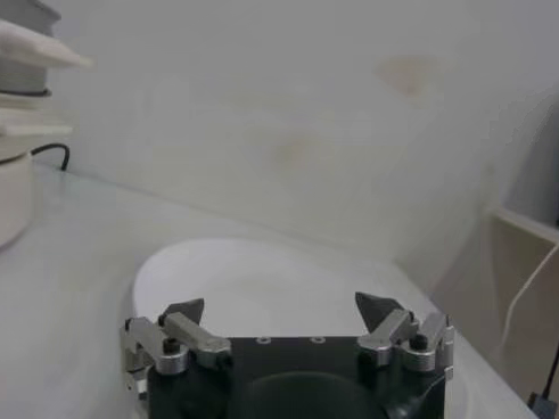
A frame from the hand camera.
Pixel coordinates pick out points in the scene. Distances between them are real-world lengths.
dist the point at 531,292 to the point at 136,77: 0.84 metres
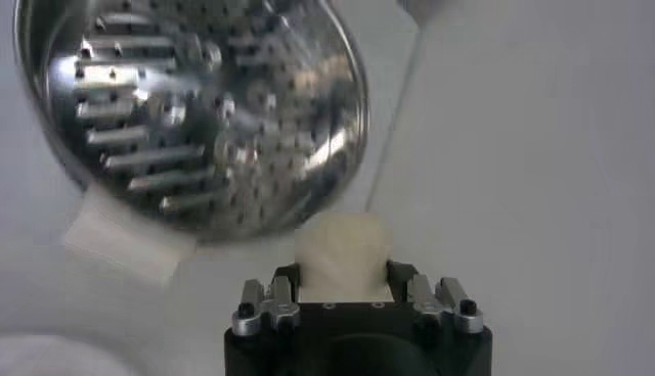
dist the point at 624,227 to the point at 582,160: 0.09 metres
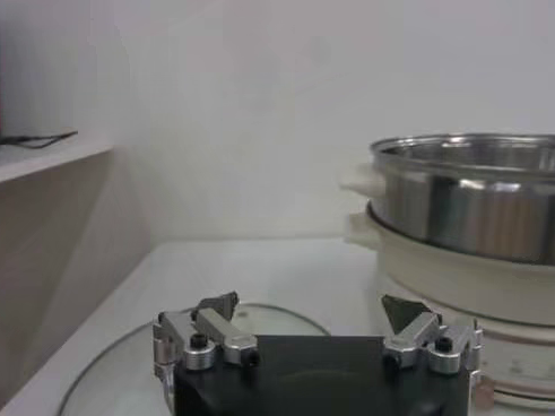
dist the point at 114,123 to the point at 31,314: 0.48 metres
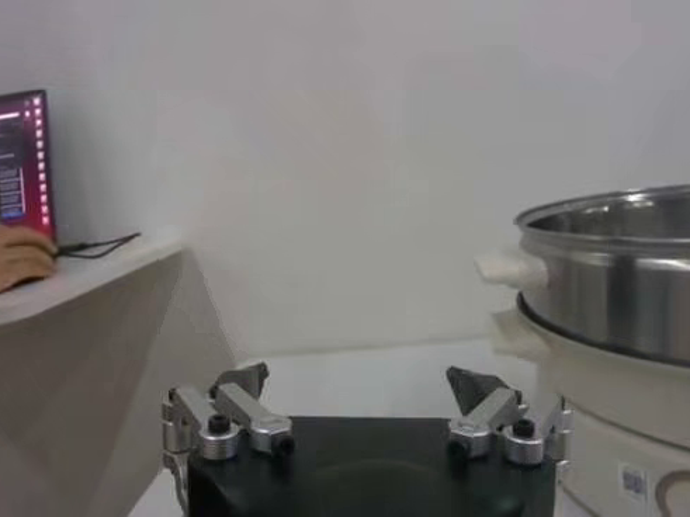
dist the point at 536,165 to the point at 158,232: 0.58 metres
